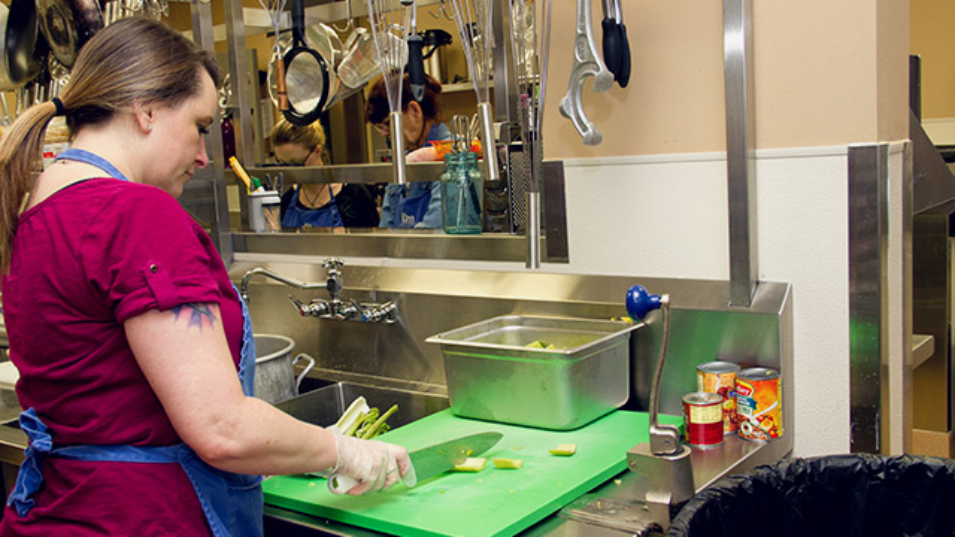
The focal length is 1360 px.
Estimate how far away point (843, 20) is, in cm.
230.6
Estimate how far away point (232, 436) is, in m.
1.870
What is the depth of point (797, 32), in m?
2.352
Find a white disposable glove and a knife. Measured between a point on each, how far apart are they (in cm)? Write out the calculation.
White disposable glove: at (367, 466), depth ≈ 207.4 cm
Knife: at (433, 460), depth ≈ 220.8 cm
Difference across the image ≈ 9.6 cm
Depth difference = 220.8 - 207.4 = 13.4 cm
Distance = √(difference across the image² + depth difference²) = √(9.6² + 13.4²) = 16.5 cm
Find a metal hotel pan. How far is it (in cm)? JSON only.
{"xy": [537, 372], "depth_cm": 237.8}
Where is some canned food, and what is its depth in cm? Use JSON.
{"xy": [758, 404], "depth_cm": 234.1}
